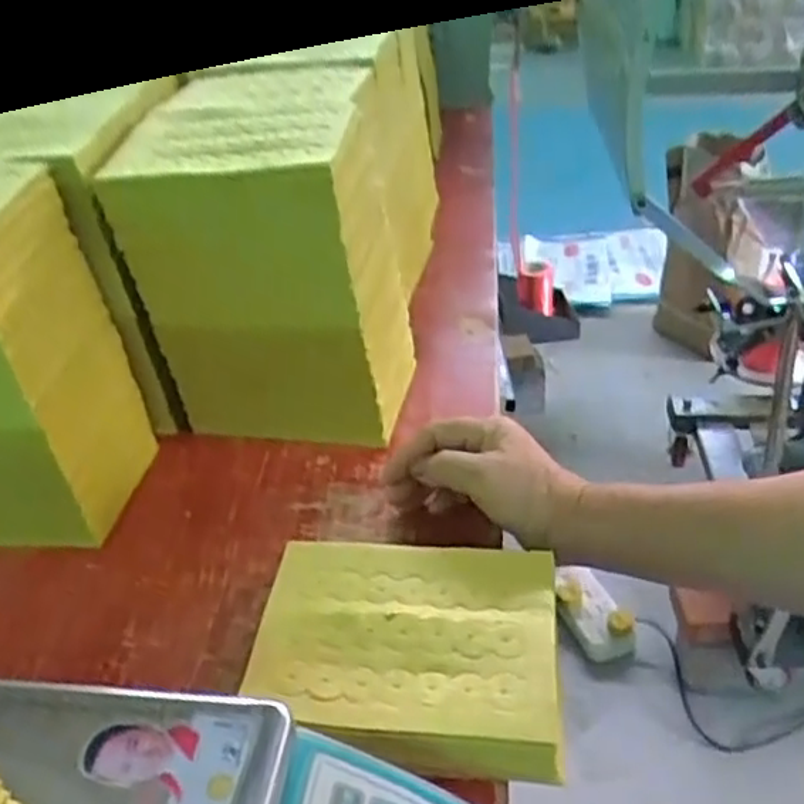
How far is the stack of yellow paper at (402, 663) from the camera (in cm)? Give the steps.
Edges: (241, 679), (559, 677)
True size ≈ 17.5 cm
Size in pixels = sqrt((559 - 241)^2 + (679 - 677)^2) = 318 px
Focal length ≈ 840 px
Depth = focal length * true size / size in pixels = 840 * 17.5 / 318 = 46.2 cm
